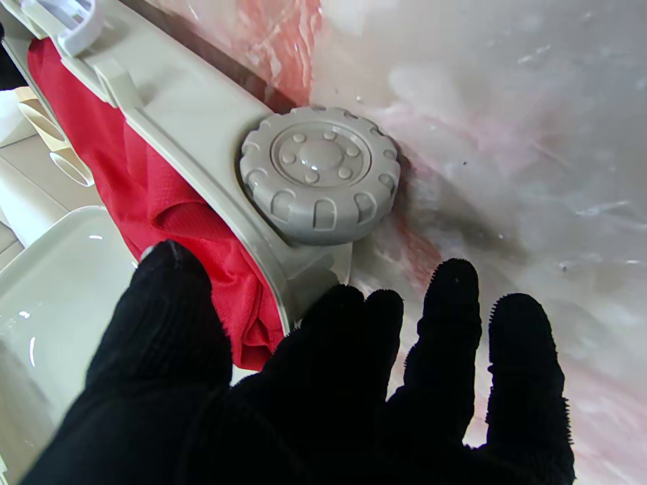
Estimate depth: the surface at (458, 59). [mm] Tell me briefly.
Along the camera's viewing axis, the surface at (458, 59) is 109 millimeters out.

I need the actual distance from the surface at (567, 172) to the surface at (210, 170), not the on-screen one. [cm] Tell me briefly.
The real-world distance between the surface at (567, 172) and the surface at (210, 170) is approximately 10.5 centimeters.

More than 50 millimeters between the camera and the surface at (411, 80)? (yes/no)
yes

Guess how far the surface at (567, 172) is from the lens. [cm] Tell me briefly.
The distance between the lens and the surface at (567, 172) is 10.8 centimeters.

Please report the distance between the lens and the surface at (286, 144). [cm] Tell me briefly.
In this image, the depth of the surface at (286, 144) is roughly 12.2 centimeters.

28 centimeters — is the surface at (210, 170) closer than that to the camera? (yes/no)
yes

